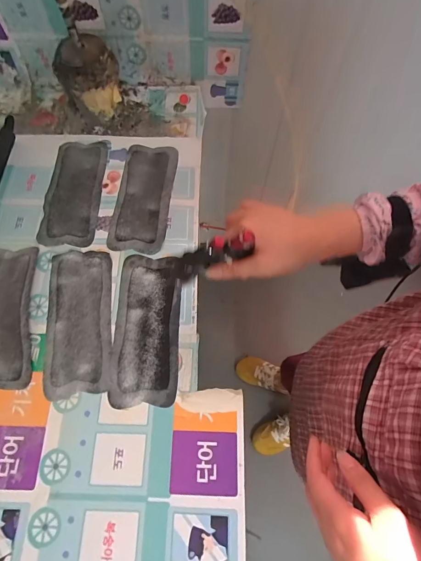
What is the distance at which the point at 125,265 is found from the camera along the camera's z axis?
50.6cm

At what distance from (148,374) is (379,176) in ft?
3.046

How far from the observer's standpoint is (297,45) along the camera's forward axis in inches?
23.28

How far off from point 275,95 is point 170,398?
0.674m

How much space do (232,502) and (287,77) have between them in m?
0.776

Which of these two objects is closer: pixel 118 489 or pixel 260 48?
pixel 118 489

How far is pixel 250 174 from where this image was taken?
0.951m

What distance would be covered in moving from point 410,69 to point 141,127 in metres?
0.619

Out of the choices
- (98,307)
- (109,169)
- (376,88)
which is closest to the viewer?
(98,307)

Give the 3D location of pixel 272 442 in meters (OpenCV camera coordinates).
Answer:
(0.207, 0.543, 1.060)

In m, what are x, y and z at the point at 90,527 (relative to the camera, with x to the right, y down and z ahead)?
(-0.149, 0.306, 0.391)

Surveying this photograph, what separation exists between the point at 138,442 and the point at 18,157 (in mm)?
539

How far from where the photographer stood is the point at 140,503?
1.313 feet

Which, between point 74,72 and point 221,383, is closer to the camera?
point 74,72

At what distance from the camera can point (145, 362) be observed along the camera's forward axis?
45.2 cm

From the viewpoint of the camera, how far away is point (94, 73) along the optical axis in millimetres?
520

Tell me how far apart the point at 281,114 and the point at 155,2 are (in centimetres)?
36.6

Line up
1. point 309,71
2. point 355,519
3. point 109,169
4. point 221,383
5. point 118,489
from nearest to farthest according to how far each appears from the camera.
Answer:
point 355,519 < point 118,489 < point 109,169 < point 309,71 < point 221,383

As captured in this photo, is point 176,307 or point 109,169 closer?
point 176,307

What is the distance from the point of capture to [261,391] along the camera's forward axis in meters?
1.148

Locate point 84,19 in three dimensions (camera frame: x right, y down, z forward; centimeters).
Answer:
(-22.4, -46.2, 53.6)

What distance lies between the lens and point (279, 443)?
1053 millimetres

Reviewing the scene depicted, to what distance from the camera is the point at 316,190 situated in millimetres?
1018
